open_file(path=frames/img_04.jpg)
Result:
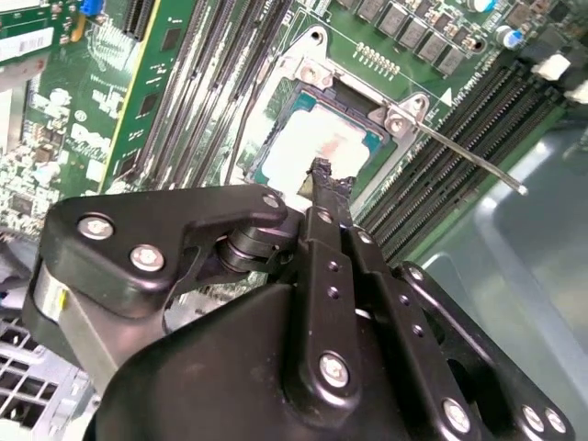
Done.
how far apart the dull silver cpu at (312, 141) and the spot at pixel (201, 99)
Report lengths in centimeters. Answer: 5.5
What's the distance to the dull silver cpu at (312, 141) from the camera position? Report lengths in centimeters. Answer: 17.3
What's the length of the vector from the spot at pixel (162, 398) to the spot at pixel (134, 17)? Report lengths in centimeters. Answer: 14.7
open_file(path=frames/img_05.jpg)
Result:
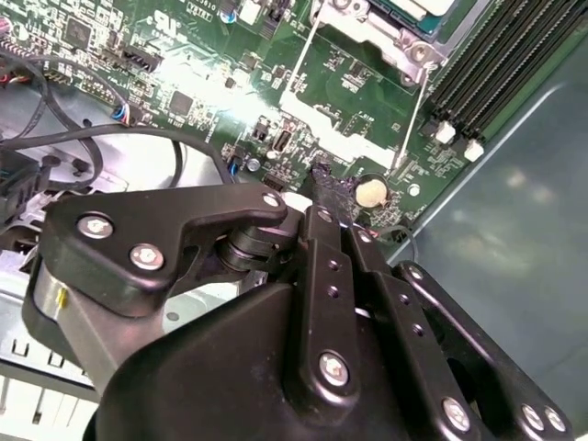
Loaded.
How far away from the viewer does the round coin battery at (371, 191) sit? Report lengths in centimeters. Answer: 22.4
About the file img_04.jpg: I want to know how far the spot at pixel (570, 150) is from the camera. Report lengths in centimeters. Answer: 16.5
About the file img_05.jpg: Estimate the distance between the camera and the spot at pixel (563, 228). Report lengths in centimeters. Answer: 14.8
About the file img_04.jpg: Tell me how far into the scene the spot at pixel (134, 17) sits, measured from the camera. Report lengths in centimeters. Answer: 14.4
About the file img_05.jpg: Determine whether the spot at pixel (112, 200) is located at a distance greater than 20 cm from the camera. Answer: No.
